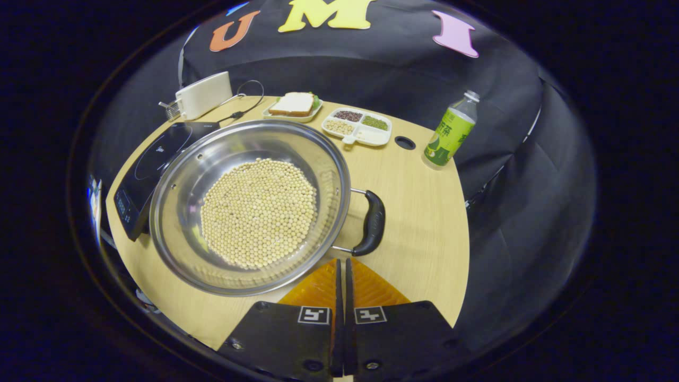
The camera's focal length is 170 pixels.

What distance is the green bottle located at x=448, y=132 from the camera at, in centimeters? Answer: Approx. 25.7 cm.
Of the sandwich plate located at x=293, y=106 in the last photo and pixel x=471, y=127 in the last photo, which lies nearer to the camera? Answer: Pixel x=471, y=127 in the last photo.
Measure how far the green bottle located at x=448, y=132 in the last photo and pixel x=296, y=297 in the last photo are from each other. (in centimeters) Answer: Approx. 35.3 cm.
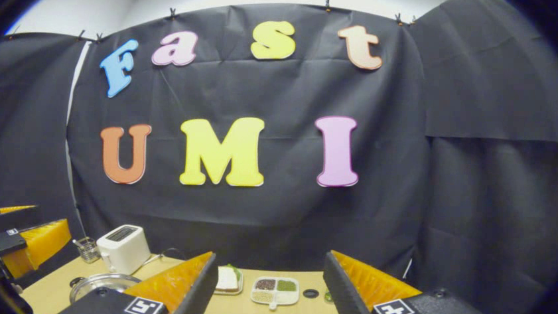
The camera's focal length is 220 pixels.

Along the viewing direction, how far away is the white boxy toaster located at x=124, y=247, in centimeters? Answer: Approx. 56.7 cm.
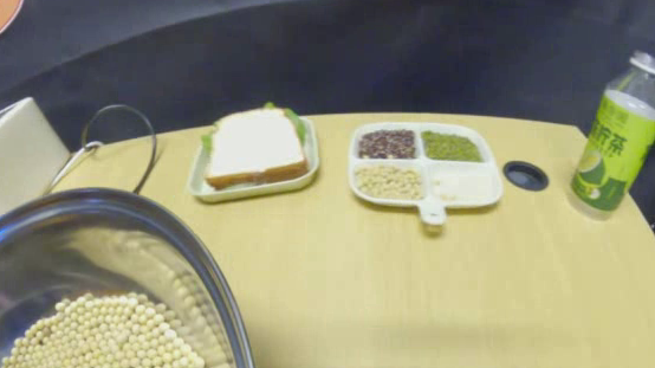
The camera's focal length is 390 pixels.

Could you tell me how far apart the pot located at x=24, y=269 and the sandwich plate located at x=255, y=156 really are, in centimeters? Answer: Approx. 27.4 cm.
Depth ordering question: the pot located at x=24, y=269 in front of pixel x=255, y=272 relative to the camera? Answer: Yes.
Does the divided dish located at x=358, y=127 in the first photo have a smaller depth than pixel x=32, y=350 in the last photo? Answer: No.
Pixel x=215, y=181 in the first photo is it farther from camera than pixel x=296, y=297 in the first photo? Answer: Yes.
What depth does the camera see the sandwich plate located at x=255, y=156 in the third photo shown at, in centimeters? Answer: Approx. 42.0 cm.
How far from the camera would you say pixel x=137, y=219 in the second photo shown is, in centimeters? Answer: Approx. 81.4 cm.
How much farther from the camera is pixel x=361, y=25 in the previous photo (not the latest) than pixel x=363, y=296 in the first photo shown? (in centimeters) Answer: 73.8 cm.
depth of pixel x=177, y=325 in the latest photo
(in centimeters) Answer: Approx. 18.0 cm.
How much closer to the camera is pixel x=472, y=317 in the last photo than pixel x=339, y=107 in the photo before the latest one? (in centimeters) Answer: 57.0 cm.
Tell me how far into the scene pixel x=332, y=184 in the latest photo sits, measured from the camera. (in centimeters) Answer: Approx. 42.6 cm.
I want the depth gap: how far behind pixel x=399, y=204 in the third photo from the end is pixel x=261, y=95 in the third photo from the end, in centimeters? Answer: Approx. 26.0 cm.
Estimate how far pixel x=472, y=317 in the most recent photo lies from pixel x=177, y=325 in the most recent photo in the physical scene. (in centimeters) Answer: Approx. 22.1 cm.
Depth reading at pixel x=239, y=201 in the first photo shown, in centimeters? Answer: Approx. 20.8 cm.
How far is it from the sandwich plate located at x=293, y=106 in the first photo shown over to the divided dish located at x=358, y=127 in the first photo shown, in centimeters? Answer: Approx. 18.5 cm.
